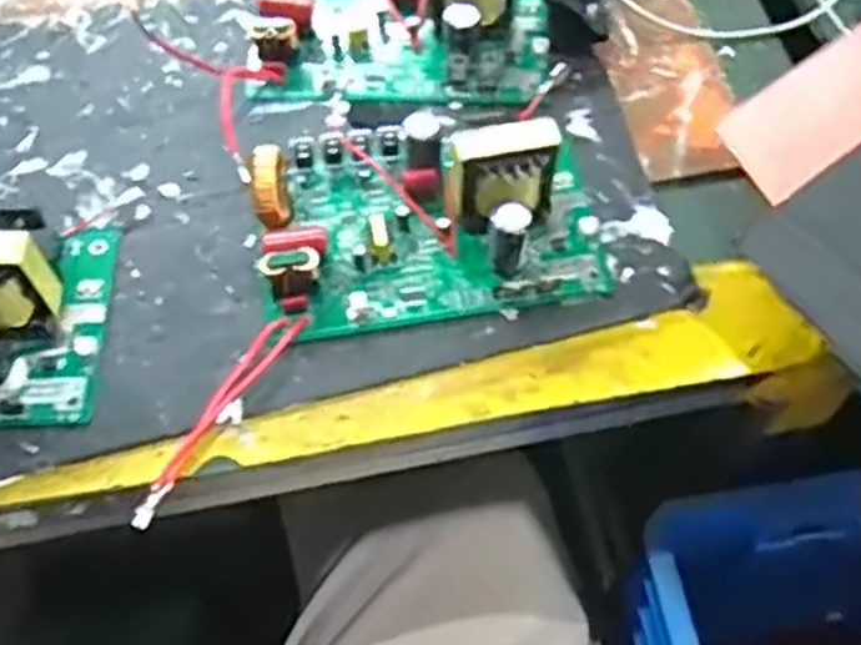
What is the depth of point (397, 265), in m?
0.390
